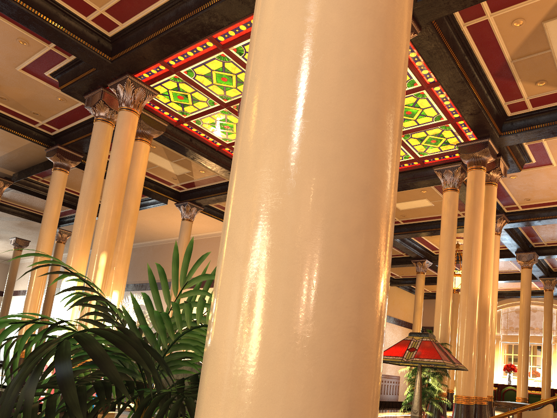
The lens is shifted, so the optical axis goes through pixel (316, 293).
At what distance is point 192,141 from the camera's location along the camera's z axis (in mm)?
11018

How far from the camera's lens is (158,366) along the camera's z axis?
1.36 m

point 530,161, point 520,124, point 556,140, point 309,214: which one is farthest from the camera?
point 530,161

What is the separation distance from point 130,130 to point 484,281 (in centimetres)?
739

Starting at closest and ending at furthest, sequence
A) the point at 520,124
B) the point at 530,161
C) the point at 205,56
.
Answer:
the point at 205,56
the point at 520,124
the point at 530,161

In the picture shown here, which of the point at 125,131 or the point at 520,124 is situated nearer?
the point at 125,131

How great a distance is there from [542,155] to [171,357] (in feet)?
35.8

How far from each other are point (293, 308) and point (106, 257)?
8.09m

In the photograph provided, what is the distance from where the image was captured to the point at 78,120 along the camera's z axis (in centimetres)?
1079

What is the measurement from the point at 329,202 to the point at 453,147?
10410mm

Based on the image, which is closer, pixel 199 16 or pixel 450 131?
pixel 199 16

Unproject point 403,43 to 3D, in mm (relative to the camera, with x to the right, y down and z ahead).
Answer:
(171, -507, 960)

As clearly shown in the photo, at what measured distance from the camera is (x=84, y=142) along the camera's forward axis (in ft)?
36.7

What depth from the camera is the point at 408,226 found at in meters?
15.7

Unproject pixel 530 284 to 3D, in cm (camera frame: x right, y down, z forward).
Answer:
(741, -29, 1637)

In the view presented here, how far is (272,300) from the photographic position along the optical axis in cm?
79

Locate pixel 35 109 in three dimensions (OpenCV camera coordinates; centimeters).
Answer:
(-626, -407, 1048)

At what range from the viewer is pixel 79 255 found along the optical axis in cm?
851

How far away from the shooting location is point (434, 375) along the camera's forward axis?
9.12m

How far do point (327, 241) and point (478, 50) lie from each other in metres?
7.86

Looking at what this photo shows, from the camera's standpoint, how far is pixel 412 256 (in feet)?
60.5

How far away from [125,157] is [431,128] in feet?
19.3
